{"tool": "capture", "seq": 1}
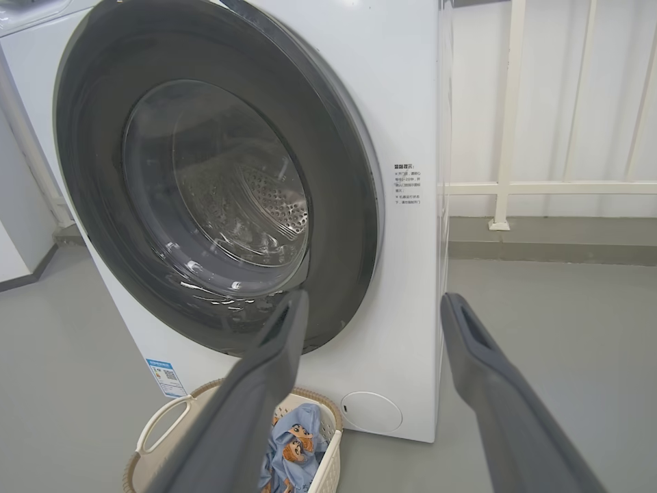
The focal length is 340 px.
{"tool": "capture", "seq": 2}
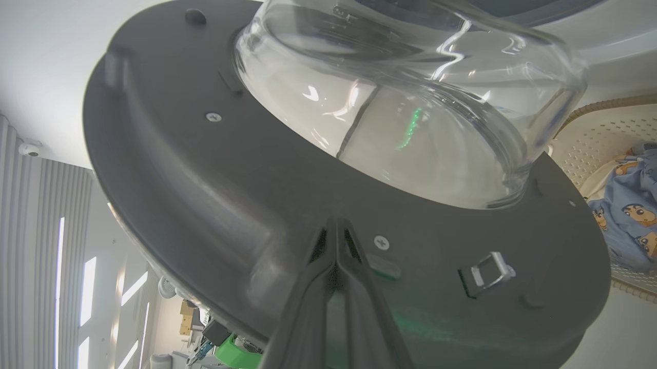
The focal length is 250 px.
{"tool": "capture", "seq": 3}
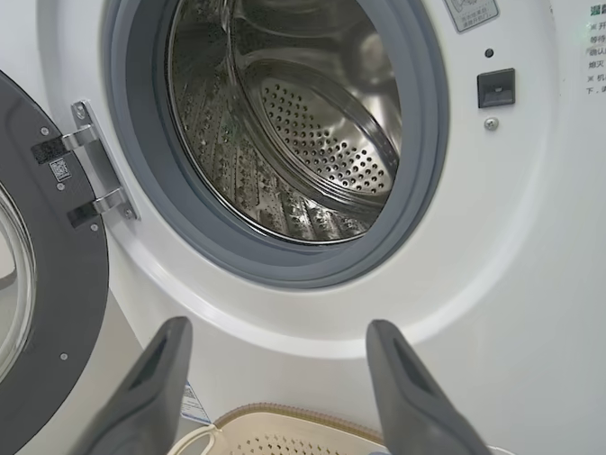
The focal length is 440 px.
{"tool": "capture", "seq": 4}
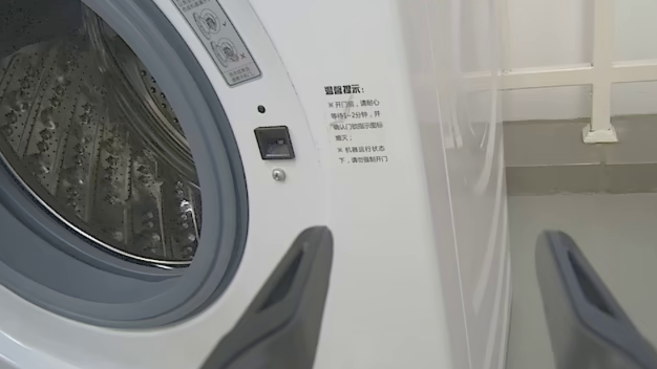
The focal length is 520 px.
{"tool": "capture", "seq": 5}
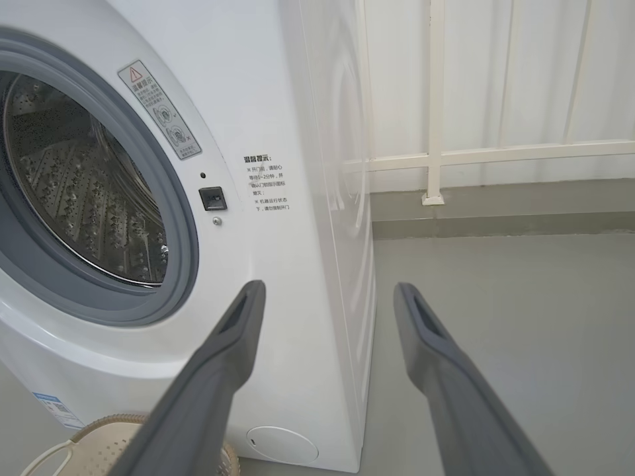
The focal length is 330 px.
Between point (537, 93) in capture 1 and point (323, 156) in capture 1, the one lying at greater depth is point (537, 93) in capture 1.
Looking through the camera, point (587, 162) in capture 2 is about 15.5 inches away.
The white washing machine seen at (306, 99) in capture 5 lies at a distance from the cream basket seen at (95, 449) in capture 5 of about 22.8 inches.
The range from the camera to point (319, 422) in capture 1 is 20.2 inches.
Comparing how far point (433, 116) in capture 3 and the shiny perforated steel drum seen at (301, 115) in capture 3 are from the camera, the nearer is point (433, 116) in capture 3.
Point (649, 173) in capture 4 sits 37.7 inches from the camera.
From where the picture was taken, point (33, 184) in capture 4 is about 21.6 inches away.
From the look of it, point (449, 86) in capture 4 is 12.6 inches from the camera.
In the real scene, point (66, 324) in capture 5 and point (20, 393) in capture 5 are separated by 19.6 inches, point to point.
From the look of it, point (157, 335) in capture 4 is 18.5 inches from the camera.
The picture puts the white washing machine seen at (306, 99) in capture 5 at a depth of 9.2 inches.
